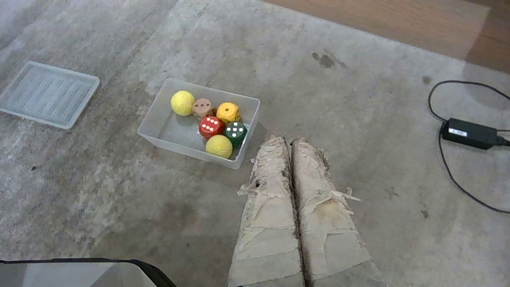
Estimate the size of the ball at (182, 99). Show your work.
Actual span ≈ 6.5 cm
Endpoints: (179, 114), (185, 90)
Span in the image = √((185 - 179)² + (114 - 90)²) = 25 px
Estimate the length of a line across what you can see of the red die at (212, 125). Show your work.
Actual span ≈ 6.4 cm
Endpoints: (198, 131), (222, 121)
Span in the image = √((222 - 198)² + (131 - 121)²) = 26 px
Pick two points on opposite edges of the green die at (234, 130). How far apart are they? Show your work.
Actual span ≈ 5.6 cm
Endpoints: (229, 122), (242, 141)
Span in the image = √((242 - 229)² + (141 - 122)²) = 23 px
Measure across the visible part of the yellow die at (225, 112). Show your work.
Actual span ≈ 5.9 cm
Endpoints: (216, 114), (239, 111)
Span in the image = √((239 - 216)² + (114 - 111)²) = 23 px
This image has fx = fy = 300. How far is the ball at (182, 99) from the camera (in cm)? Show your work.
Distance from the camera = focal length · actual span / span in the image = 300 · 6.5 / 25 = 78.0 cm
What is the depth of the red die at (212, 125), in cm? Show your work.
Distance from the camera = focal length · actual span / span in the image = 300 · 6.4 / 26 = 73.8 cm
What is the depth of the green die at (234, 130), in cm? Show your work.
Distance from the camera = focal length · actual span / span in the image = 300 · 5.6 / 23 = 73.0 cm
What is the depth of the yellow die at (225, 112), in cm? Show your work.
Distance from the camera = focal length · actual span / span in the image = 300 · 5.9 / 23 = 77.0 cm
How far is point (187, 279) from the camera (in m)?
0.65
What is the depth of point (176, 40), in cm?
92.9
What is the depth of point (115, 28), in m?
0.97
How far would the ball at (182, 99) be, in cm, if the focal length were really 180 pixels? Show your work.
Distance from the camera = focal length · actual span / span in the image = 180 · 6.5 / 25 = 46.8 cm
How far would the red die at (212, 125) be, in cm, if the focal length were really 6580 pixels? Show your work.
Distance from the camera = focal length · actual span / span in the image = 6580 · 6.4 / 26 = 1619.7 cm
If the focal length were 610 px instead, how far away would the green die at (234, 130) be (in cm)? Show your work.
Distance from the camera = focal length · actual span / span in the image = 610 · 5.6 / 23 = 148.5 cm
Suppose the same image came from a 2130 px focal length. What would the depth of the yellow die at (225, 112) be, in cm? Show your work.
Distance from the camera = focal length · actual span / span in the image = 2130 · 5.9 / 23 = 546.4 cm
